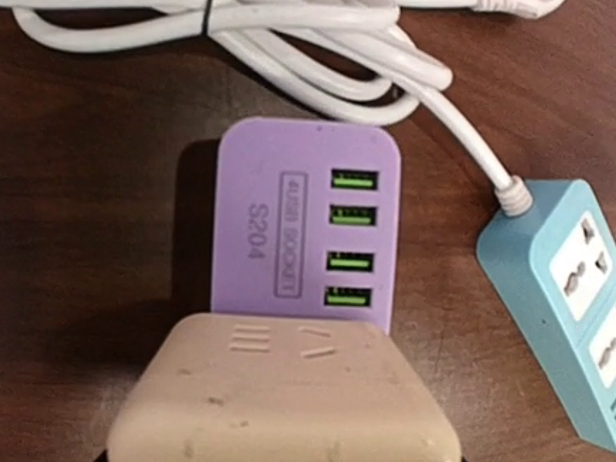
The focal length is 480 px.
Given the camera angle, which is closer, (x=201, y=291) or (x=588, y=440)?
(x=201, y=291)

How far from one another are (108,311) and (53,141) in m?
0.057

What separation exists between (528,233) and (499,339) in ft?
0.188

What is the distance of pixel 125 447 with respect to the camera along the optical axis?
62mm

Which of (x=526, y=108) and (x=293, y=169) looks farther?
(x=526, y=108)

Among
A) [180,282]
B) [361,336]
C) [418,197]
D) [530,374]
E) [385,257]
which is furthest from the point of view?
[530,374]

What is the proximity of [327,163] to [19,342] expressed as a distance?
0.112 metres

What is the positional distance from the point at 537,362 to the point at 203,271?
0.166 metres

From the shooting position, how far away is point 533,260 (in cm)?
16.4

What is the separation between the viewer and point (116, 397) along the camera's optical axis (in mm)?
144

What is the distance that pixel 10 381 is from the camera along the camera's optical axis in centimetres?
13.1

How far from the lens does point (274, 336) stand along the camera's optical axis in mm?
102

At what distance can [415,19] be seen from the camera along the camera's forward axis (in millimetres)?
176

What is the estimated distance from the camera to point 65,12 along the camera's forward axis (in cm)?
13.0

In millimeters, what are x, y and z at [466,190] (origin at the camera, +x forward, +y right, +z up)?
(188, 65, 16)

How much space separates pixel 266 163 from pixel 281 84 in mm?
43

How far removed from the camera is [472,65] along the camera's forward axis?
0.187m

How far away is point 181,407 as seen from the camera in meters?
0.066

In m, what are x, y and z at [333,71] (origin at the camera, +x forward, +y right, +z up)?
(0.165, 0.010, 0.057)

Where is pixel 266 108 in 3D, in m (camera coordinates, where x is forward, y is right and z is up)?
(0.157, -0.014, 0.041)

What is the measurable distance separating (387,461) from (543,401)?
19.4cm

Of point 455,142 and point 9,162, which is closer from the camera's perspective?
point 9,162

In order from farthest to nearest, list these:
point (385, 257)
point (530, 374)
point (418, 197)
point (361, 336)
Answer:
1. point (530, 374)
2. point (418, 197)
3. point (385, 257)
4. point (361, 336)
